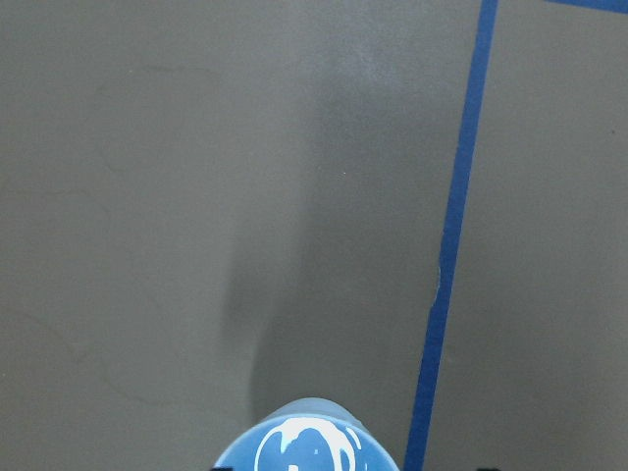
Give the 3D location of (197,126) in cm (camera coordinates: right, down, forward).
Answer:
(-7.1, -6.6, 27.7)

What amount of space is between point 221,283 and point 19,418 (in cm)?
13.4

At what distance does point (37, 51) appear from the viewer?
0.286 metres

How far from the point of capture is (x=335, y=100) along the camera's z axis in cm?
27.8

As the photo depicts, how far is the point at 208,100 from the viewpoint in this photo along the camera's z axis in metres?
0.279

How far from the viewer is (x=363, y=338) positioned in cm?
25.5

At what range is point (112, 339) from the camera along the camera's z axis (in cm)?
25.7

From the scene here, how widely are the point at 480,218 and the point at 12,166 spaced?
0.283 metres

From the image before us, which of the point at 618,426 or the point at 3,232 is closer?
the point at 618,426

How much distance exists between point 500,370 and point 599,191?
121 mm

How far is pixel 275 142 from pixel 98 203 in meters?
0.111

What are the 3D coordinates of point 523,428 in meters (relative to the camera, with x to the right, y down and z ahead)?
(0.114, 0.106, 0.246)

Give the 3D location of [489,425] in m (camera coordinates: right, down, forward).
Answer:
(0.095, 0.104, 0.246)

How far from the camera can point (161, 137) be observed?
0.276m

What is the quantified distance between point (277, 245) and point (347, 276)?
45 millimetres

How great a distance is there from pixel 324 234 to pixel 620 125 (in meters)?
0.191

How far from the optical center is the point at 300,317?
0.257 metres

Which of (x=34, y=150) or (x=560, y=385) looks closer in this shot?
(x=560, y=385)

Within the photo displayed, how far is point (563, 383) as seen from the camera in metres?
0.249

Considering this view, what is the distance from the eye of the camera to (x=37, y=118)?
279 mm
